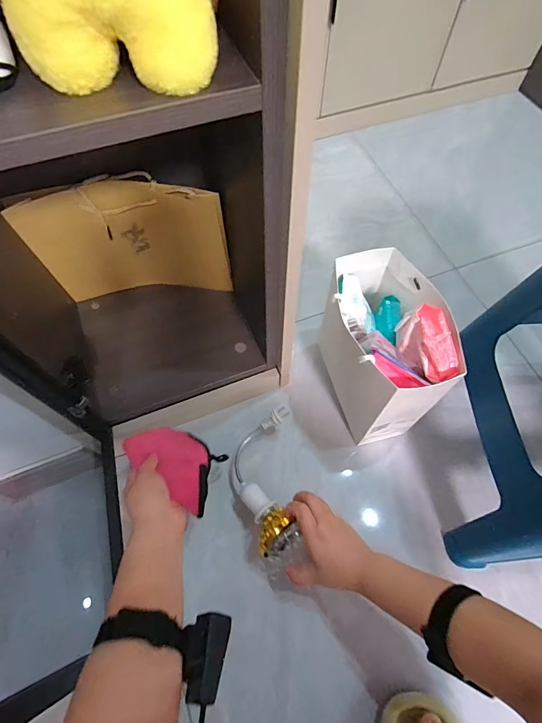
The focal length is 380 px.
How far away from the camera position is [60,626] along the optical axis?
59.3 cm

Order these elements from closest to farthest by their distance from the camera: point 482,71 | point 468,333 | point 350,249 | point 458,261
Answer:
point 468,333
point 350,249
point 458,261
point 482,71

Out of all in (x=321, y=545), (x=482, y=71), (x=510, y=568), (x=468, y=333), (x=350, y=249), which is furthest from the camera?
(x=482, y=71)

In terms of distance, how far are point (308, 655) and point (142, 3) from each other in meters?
0.72

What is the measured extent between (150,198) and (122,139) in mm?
249

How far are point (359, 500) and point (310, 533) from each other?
6.68 inches

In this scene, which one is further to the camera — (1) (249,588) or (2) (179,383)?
(2) (179,383)

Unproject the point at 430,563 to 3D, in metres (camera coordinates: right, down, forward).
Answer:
(0.250, 0.319, 0.580)

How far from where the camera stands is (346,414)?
678 millimetres

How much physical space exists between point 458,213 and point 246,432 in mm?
801

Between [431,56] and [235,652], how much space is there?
1471 millimetres

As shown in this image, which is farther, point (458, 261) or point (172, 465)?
point (458, 261)

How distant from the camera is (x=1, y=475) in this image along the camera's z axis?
574mm

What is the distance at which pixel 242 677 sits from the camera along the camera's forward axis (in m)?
0.52

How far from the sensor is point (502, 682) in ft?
1.05

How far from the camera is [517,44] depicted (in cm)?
107.9

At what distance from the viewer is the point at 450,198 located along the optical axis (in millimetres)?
995

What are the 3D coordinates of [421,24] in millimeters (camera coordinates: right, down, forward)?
(415, -927, 1074)

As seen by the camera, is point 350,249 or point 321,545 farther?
point 350,249

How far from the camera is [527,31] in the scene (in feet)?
3.44

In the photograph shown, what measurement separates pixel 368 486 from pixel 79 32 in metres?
0.64

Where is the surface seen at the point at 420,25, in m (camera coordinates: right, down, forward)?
(0.414, -0.927, 1.079)

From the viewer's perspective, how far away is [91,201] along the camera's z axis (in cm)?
55.2
